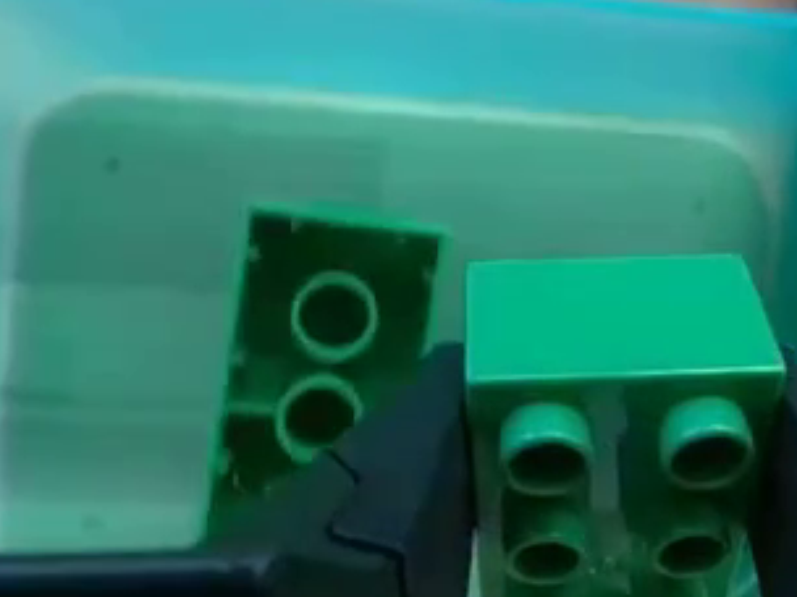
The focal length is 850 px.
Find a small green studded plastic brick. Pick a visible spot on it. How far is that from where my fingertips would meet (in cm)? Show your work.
Where the fingertips would meet: pixel (600, 374), depth ≈ 10.9 cm
Small green studded plastic brick: pixel (620, 443), depth ≈ 8.9 cm
Forward = object depth − fingertip depth = 8.9 − 10.9 = -2.0 cm
Right of the fingertips ≈ 0.0 cm
Down from the fingertips ≈ 0.4 cm
Straight-line distance = √(forward² + right² + down²) = √((-2.0)² + 0.0² + 0.4²) = 2.0 cm
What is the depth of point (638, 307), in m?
0.094
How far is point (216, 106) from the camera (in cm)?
18.2
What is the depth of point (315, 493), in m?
0.067
